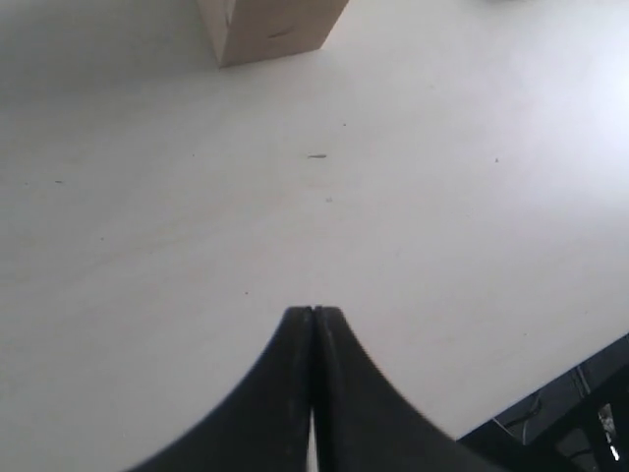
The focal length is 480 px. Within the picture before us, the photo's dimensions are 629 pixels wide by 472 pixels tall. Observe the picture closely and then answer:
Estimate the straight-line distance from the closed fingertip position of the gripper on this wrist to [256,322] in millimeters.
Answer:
198

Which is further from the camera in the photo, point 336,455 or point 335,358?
point 335,358

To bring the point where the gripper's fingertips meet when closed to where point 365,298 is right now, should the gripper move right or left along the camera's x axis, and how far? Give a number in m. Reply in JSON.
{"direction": "right", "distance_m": 0.035}

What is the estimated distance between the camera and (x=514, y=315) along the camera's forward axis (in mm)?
367

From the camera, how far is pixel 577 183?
0.41m

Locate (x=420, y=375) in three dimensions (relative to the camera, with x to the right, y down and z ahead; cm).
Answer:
(7.4, 11.1, 33.5)

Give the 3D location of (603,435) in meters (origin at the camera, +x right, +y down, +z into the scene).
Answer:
(0.293, 0.222, 0.490)

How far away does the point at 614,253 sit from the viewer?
1.337 ft

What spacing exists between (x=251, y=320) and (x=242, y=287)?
2.1 centimetres

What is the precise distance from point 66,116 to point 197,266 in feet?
0.40

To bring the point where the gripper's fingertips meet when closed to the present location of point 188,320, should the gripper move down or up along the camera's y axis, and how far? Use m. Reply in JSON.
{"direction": "down", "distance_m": 0.033}

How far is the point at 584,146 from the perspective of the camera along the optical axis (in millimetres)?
423

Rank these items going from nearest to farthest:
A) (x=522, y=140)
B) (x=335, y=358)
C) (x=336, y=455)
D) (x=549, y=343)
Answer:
1. (x=336, y=455)
2. (x=335, y=358)
3. (x=549, y=343)
4. (x=522, y=140)

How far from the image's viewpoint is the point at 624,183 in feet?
1.40

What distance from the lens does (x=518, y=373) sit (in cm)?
35.7

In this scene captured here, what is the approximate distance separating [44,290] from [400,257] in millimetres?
228

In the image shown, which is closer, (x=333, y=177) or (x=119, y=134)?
(x=119, y=134)

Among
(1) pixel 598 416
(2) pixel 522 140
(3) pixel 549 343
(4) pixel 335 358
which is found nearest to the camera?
(4) pixel 335 358

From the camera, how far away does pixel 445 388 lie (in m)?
0.34

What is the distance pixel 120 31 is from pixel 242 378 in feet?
0.78

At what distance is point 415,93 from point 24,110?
27.2 cm

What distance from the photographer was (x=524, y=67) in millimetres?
421

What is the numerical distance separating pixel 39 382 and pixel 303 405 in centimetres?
25.2

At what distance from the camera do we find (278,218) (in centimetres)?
32.9

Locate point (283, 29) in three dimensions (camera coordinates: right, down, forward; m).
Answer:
(-0.019, -0.120, 0.315)

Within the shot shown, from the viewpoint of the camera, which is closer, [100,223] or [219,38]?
[100,223]

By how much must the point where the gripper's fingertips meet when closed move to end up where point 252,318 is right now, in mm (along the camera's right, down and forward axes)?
(-41, 35, 191)
